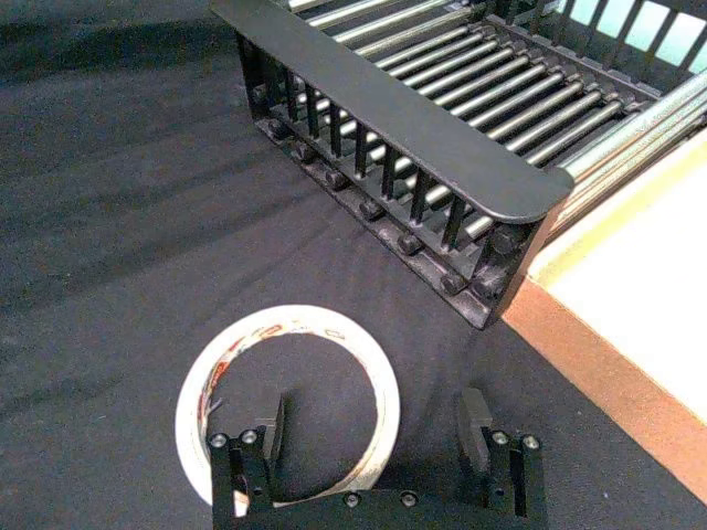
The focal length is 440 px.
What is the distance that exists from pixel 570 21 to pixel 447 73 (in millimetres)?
167

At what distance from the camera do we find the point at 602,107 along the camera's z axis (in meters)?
0.315

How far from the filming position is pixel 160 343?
0.207m

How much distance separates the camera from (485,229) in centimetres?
23.9

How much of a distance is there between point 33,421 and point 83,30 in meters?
0.380

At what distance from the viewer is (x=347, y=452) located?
0.579 ft

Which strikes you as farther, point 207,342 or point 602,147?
point 207,342

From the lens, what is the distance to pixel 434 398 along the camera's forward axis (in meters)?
0.191

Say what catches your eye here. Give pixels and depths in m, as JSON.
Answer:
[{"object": "black box", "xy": [442, 142], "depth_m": 0.160}, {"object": "white tape", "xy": [288, 400], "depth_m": 0.190}, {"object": "brown box", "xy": [629, 321], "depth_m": 0.213}]

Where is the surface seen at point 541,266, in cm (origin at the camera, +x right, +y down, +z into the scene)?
(8.0, -0.2, 18.6)

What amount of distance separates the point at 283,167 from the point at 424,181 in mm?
118

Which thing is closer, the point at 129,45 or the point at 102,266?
the point at 102,266

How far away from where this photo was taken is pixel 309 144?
0.273 metres

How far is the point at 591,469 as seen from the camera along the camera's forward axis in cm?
17.3

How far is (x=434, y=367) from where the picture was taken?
0.655 feet

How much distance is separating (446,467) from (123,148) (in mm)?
284

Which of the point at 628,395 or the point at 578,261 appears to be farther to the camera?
the point at 578,261

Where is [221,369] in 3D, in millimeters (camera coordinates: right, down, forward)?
(-61, 44, 197)
